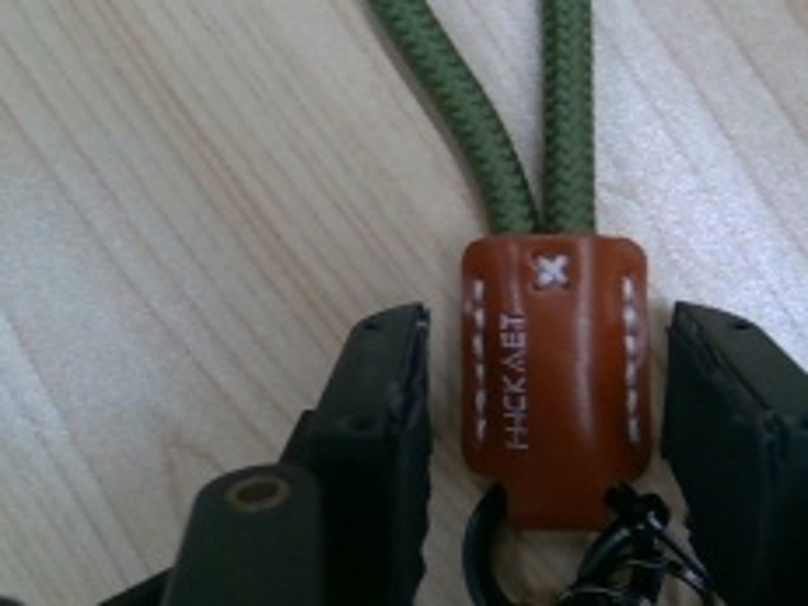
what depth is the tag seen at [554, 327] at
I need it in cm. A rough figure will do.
10 centimetres
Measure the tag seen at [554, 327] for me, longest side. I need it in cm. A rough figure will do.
4 centimetres
